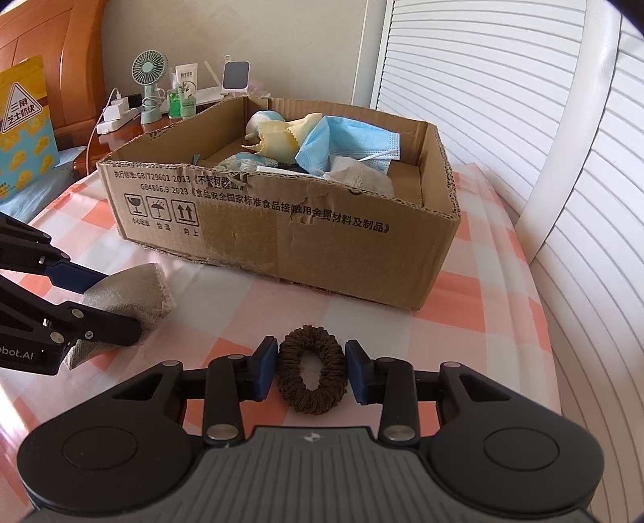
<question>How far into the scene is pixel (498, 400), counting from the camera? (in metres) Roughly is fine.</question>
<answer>That's 0.07 metres.</answer>
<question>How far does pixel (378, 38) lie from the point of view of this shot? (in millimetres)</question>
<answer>About 707 millimetres.</answer>
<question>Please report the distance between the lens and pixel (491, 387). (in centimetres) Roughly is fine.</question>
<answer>Roughly 7 centimetres from the viewpoint.</answer>
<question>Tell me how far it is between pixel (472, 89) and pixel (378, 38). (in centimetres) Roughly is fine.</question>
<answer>It's about 53 centimetres.</answer>
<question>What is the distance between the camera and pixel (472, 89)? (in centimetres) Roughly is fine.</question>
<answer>39 centimetres.</answer>
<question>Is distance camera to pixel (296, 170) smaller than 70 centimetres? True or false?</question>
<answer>true</answer>
